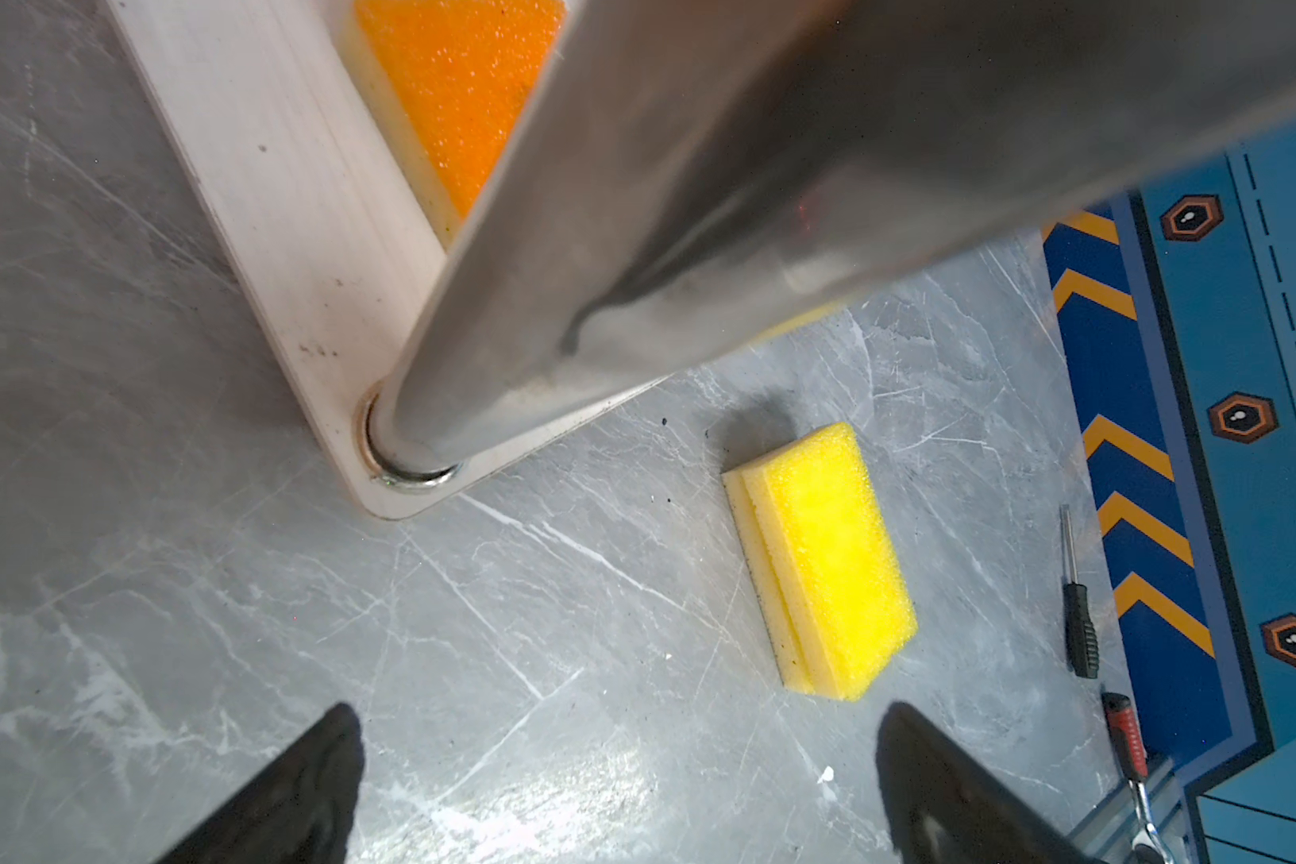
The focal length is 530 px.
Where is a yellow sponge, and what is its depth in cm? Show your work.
Position in the image: (824, 568)
Edge pixels: (756, 591), (891, 546)
Size in the image = sqrt((891 - 756)**2 + (591 - 546)**2) = 142 px
Actual size ~ 7.8 cm
Distance = focal length * actual size / size in the image = 530 * 7.8 / 142 = 29.1 cm
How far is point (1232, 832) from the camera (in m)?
0.539
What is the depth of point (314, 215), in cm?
14.3
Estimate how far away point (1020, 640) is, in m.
0.441
